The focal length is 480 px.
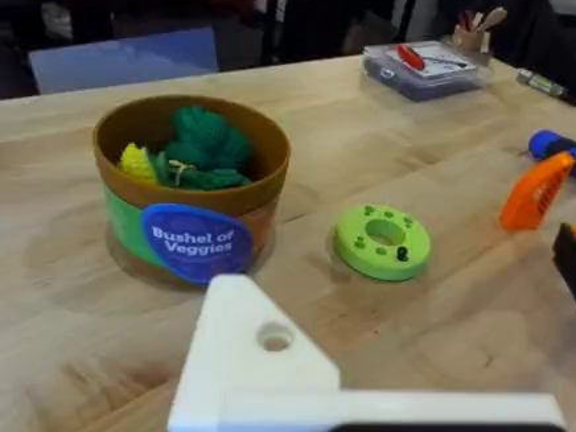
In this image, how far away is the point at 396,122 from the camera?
67.2 cm

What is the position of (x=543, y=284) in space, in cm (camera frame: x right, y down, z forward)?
(24.1, 6.5, 43.3)

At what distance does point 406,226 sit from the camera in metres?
0.45

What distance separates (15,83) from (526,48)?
1.57m

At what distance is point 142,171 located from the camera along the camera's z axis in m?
0.33

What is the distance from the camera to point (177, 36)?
159.1 cm

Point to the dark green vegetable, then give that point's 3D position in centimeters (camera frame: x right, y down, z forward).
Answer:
(209,142), at (-5.9, -5.6, 37.5)

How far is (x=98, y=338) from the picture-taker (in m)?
0.33

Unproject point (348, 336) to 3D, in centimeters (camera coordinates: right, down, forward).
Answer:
(4.5, 9.0, 35.4)

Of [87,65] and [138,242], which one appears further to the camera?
[87,65]

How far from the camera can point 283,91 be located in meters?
0.69

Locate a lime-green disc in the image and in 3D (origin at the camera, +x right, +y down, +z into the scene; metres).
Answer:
(381, 239), at (0.087, 0.022, 0.443)

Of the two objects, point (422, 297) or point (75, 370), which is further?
point (422, 297)

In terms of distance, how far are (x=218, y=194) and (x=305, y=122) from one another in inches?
13.60

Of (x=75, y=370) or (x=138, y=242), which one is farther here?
(x=138, y=242)

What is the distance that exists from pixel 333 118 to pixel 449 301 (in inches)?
13.05

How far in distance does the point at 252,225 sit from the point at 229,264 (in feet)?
0.12

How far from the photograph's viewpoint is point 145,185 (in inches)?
11.89

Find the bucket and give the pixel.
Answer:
[192,190]

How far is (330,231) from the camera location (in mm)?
452
